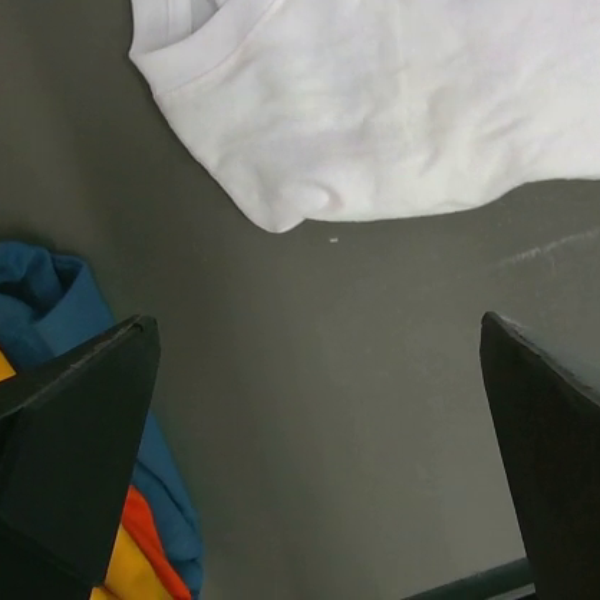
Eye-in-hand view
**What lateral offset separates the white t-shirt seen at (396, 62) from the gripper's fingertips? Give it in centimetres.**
3.8 cm right or so.

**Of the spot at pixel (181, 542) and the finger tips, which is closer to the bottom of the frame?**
The spot at pixel (181, 542) is nearer the bottom of the frame than the finger tips.

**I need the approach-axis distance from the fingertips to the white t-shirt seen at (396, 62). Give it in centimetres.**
About 16.9 cm.

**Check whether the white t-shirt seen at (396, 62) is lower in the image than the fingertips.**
No.

